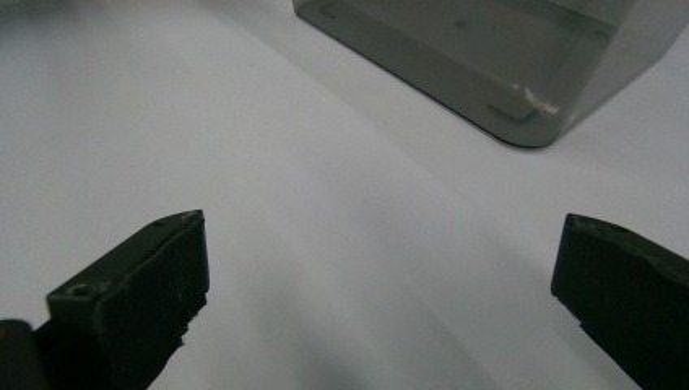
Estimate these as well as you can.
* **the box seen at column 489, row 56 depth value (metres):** 0.233
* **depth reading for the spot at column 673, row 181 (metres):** 0.165
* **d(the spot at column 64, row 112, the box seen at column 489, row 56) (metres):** 0.274
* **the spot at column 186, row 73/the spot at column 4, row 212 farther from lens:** spot at column 186, row 73
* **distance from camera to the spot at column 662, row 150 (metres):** 0.178
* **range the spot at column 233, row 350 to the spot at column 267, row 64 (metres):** 0.184
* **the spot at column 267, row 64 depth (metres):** 0.240
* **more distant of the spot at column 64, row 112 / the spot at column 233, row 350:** spot at column 64, row 112
